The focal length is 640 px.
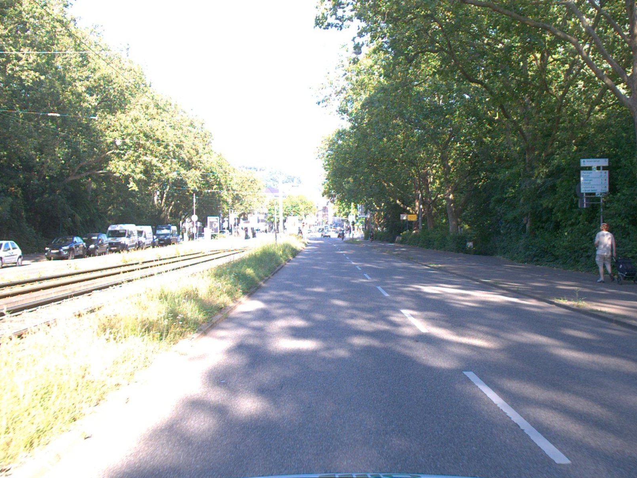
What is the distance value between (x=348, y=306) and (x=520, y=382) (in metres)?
6.98

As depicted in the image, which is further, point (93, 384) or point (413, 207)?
point (413, 207)

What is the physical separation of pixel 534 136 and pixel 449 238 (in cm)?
1822

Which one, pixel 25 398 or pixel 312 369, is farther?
pixel 312 369

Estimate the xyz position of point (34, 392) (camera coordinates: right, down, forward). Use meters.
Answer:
(-2.16, 1.11, 4.96)

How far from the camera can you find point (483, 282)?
67.1ft

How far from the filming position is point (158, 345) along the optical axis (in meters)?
7.82

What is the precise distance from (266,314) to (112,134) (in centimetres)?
4695

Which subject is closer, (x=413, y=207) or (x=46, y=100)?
(x=46, y=100)

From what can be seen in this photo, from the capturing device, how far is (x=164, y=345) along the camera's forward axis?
8.00m

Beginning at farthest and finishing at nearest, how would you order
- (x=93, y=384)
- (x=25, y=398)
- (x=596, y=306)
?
1. (x=596, y=306)
2. (x=93, y=384)
3. (x=25, y=398)

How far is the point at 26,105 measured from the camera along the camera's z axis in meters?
42.8

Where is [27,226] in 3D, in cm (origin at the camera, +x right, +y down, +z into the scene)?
(-2333, -99, 5220)

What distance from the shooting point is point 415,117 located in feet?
135

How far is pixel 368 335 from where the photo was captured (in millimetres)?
9632

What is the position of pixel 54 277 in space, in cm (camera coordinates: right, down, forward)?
(-881, 123, 2175)

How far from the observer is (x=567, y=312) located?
41.5 feet

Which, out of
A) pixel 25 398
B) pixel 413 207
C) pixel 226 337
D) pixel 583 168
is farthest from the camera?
pixel 413 207

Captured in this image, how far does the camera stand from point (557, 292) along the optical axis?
15553 mm

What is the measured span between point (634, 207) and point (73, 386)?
20275mm

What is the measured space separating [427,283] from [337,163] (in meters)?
40.9

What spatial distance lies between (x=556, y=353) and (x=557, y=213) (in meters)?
18.6

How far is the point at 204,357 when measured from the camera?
26.1 feet
